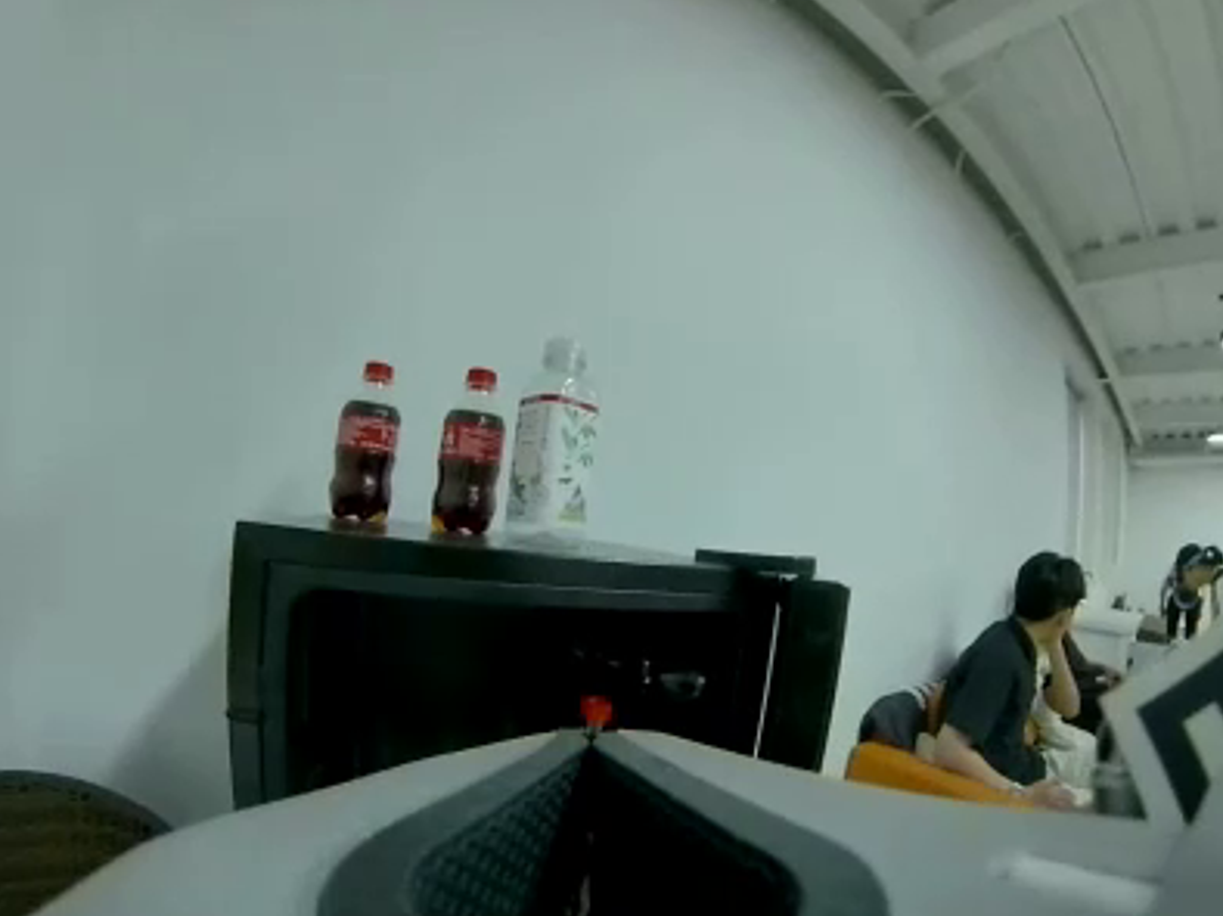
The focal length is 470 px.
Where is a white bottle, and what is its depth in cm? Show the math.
Location: (557, 436)
Edges: (515, 429), (598, 440)
Size in the image = sqrt((598 - 515)**2 + (440 - 429)**2) = 84 px
Real size ~ 7.2 cm
Distance from the camera = focal length * real size / size in the image = 470 * 7.2 / 84 = 40.3 cm
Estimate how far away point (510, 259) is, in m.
0.688
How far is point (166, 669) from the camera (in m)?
0.491
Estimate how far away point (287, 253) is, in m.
0.546
